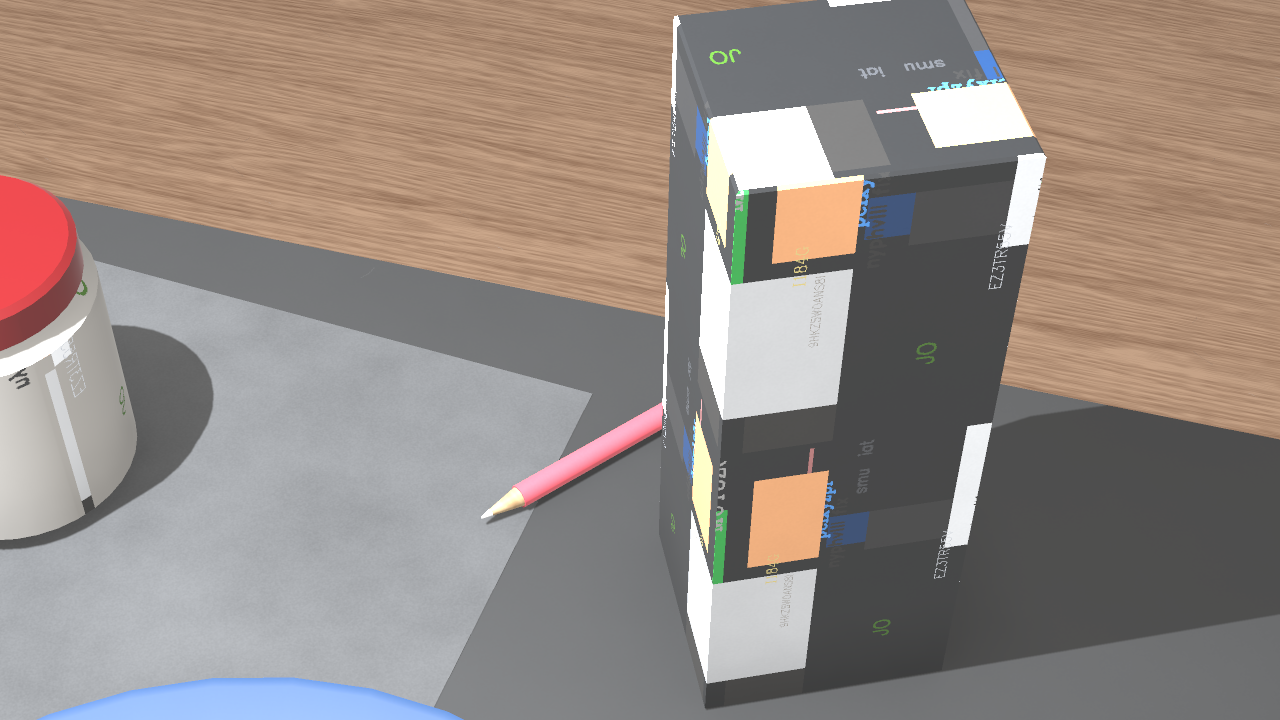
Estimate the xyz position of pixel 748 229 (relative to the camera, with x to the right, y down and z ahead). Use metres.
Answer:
(0.025, -0.030, 0.458)

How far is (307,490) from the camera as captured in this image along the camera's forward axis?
2.135ft

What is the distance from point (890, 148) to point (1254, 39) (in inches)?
65.26

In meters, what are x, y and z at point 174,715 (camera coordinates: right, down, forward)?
(-0.130, 0.099, 0.565)

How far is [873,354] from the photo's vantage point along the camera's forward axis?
0.497m

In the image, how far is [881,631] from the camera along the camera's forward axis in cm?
58.3

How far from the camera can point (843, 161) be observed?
0.457 meters

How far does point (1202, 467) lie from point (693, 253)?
0.773 ft

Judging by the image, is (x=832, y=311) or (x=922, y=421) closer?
(x=832, y=311)

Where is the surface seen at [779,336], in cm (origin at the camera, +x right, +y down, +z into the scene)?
(3.3, -0.6, 48.5)

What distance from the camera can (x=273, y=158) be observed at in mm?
1858

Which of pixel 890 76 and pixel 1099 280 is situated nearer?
pixel 890 76

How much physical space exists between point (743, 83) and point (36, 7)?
1.684 m

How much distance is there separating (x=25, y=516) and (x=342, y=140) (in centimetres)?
128.3

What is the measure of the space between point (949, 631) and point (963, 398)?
0.102 m

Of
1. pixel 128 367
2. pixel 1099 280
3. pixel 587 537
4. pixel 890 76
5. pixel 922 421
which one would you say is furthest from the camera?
pixel 1099 280

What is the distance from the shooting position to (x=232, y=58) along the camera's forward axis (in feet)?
6.432

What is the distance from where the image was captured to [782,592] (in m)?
0.560

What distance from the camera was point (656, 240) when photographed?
5.865ft

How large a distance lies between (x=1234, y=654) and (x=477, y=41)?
1.470 metres

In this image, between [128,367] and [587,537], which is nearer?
[587,537]

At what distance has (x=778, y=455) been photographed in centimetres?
51.7

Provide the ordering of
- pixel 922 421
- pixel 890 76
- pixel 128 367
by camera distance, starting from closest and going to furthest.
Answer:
1. pixel 890 76
2. pixel 922 421
3. pixel 128 367
